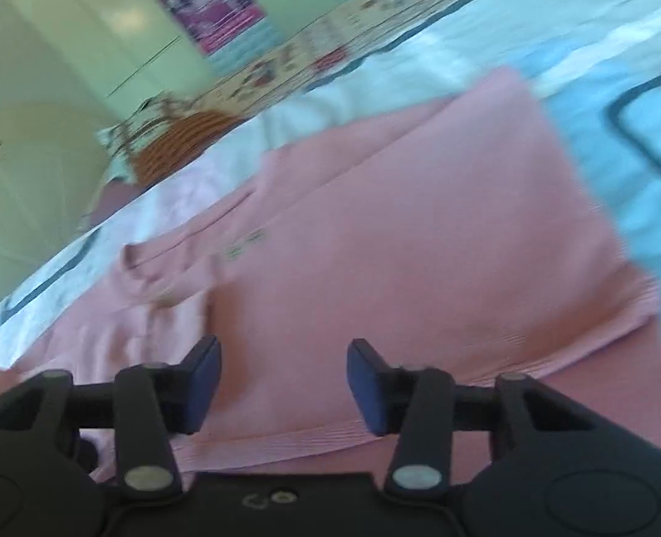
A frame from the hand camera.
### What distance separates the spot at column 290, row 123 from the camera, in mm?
384 millimeters.

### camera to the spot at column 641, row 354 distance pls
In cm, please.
13.2 centimeters.

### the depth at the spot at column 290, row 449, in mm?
190 millimeters.

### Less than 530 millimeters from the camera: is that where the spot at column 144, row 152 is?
No.

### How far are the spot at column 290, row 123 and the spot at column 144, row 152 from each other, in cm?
108.5 centimeters.

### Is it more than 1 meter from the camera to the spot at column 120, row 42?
Yes.

